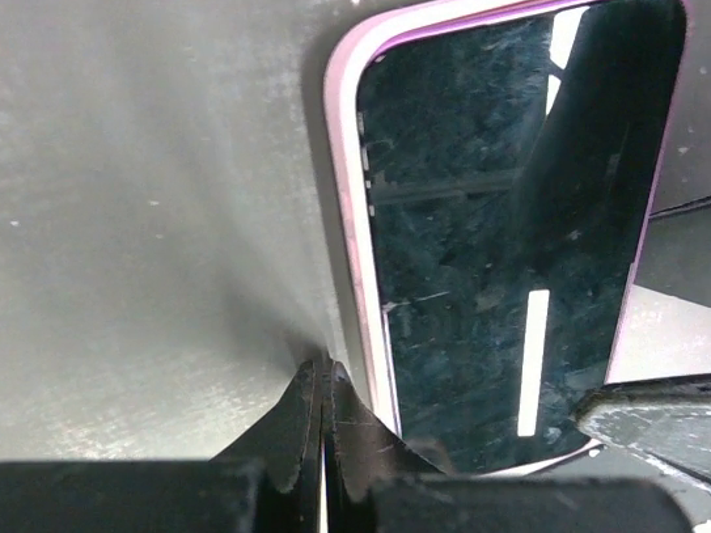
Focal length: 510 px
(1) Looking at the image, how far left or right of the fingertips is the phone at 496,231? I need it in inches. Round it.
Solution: 2 inches right to line up with the phone at 496,231.
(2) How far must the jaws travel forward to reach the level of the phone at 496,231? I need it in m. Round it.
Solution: Approx. 0.02 metres.
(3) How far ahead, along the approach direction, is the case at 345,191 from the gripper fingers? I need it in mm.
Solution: About 16 millimetres, forward only.
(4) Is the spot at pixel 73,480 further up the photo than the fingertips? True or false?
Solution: False.
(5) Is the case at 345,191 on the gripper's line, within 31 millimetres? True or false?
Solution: false
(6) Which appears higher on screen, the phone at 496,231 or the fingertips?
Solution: In the 2D image, the phone at 496,231 appears higher than the fingertips.
